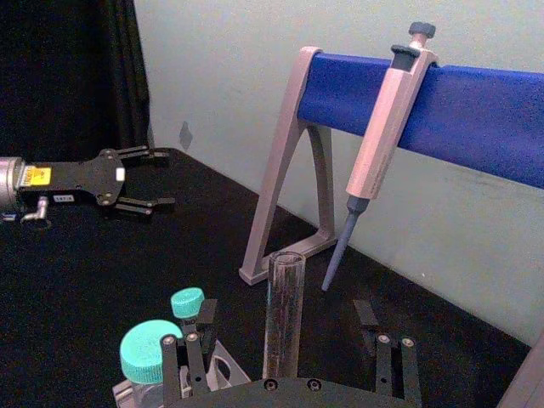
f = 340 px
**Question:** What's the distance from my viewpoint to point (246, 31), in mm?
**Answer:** ~558 millimeters.

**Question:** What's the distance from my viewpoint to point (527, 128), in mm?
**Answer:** ~212 millimeters.

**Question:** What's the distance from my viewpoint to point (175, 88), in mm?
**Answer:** ~793 millimeters.

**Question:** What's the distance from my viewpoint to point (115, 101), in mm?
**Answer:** ~880 millimeters.

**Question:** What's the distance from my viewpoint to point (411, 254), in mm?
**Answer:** ~435 millimeters.

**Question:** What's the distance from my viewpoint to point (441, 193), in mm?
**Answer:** ~385 millimeters.

